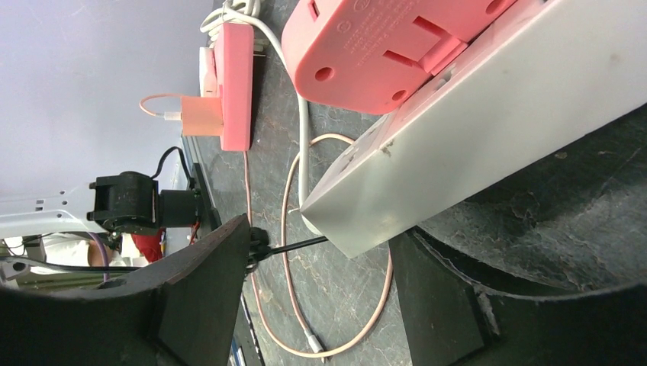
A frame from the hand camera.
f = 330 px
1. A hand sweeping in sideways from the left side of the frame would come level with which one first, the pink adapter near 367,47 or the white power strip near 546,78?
The pink adapter.
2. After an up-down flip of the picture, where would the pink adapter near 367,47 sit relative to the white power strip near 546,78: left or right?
Left.
